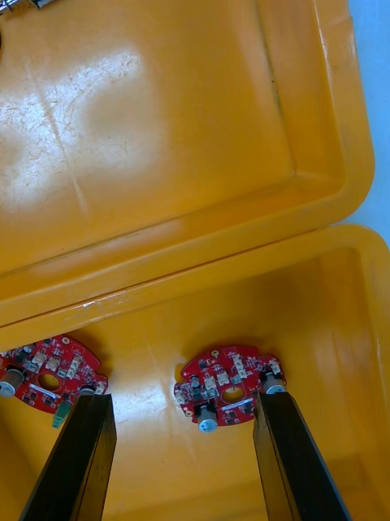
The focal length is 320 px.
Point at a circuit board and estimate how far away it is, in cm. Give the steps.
Position in the image: (245, 371)
Edges: (175, 399), (282, 372)
Size in pixels = sqrt((282 - 175)^2 + (399 - 372)^2) = 110 px
Physical size: about 8.9 cm
Depth = focal length * physical size / size in pixels = 320 * 8.9 / 110 = 25.9 cm
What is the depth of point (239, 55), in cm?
20.7
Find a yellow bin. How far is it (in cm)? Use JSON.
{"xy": [149, 190], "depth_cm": 23.0}
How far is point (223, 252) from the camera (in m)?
0.176
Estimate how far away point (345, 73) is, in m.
0.151
